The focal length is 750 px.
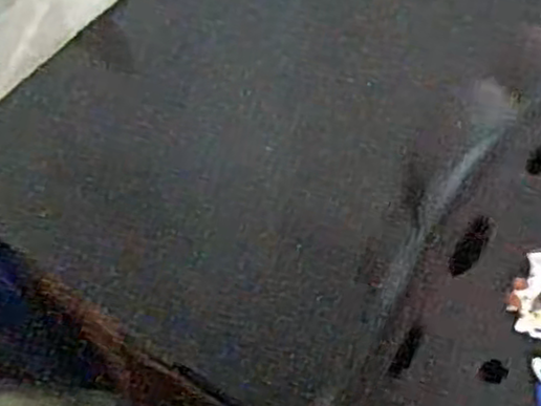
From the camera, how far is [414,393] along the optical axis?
0.71 m

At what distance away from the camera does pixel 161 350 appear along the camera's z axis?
67.9cm

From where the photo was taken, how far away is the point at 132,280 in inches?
28.19

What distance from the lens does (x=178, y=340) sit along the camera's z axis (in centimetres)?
68.5

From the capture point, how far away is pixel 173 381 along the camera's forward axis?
2.229 ft

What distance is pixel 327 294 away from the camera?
28.67 inches

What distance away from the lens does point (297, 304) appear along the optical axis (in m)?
0.72

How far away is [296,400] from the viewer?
2.338 ft

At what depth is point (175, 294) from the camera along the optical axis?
2.324ft
